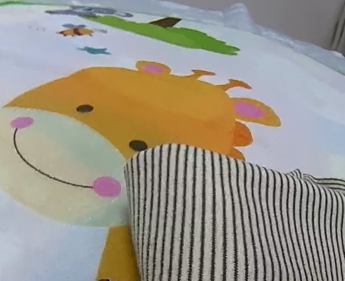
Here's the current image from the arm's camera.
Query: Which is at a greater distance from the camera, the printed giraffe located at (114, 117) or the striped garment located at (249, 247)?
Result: the printed giraffe
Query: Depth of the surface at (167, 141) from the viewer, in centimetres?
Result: 26.2 cm
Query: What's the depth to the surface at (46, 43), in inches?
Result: 16.4 in
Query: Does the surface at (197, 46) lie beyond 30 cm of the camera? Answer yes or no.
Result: yes
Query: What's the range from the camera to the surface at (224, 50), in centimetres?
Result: 57.8 cm
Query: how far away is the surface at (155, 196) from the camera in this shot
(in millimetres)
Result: 157 mm
